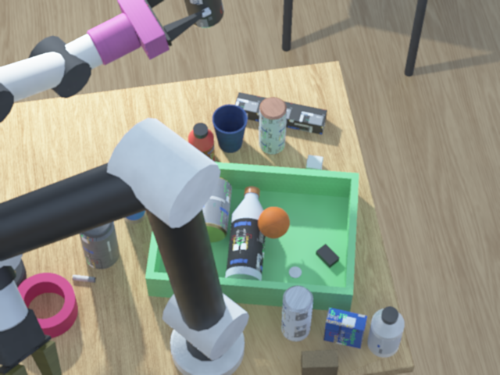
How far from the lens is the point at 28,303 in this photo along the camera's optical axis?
2.286m

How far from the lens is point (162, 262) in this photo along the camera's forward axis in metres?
2.335

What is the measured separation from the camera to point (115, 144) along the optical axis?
8.125 ft

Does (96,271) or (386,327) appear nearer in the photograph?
(386,327)

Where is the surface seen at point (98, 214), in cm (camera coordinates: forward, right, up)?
(163.1, -20.2, -3.6)

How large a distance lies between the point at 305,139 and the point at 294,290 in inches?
16.83

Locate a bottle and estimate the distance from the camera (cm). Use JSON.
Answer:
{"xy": [202, 140], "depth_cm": 237.6}

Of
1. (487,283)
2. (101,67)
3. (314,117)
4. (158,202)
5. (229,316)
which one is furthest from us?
(101,67)

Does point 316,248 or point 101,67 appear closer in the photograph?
point 316,248

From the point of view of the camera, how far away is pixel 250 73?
256.6 centimetres

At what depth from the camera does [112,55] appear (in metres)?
2.150

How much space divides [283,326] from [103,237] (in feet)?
1.197

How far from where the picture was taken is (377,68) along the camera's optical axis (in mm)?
3703

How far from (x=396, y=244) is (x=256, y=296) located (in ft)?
3.937

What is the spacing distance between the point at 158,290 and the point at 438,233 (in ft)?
4.379

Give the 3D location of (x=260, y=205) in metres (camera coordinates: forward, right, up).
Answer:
(2.345, 0.020, -0.035)

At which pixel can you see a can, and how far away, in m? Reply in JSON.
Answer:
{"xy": [297, 312], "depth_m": 2.144}

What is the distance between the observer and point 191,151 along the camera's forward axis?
159.5 cm

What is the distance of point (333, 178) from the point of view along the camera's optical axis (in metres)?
2.353
